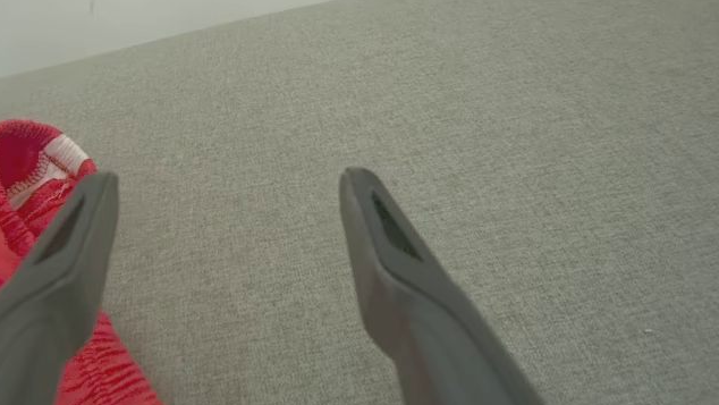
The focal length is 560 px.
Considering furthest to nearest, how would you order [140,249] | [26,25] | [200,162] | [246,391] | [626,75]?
[26,25]
[626,75]
[200,162]
[140,249]
[246,391]

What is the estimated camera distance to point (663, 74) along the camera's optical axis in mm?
301

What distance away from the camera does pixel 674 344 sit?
0.621ft

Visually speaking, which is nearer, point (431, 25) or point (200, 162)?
point (200, 162)

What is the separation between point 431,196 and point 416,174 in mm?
16

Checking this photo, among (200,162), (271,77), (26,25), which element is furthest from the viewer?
(26,25)

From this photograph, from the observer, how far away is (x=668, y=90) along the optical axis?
0.289 metres

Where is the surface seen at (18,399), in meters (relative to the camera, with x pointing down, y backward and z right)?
(0.025, -0.063, -0.042)

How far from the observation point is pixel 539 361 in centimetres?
18.7

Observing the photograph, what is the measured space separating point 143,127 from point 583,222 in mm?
223

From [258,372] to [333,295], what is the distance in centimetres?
4.0

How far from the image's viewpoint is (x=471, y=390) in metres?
0.072

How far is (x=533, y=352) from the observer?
190mm

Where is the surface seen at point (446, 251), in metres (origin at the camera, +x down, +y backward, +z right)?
(0.018, -0.220, 0.032)

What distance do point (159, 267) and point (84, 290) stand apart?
0.144m

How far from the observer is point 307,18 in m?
0.415

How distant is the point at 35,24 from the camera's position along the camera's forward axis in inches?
21.30

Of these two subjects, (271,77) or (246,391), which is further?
(271,77)

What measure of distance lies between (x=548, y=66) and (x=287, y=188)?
0.160 meters

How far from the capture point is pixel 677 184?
0.239m

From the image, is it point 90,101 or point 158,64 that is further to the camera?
point 158,64

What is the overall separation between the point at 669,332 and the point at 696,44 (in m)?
0.199

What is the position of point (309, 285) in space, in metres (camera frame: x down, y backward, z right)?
(0.031, -0.211, -0.019)
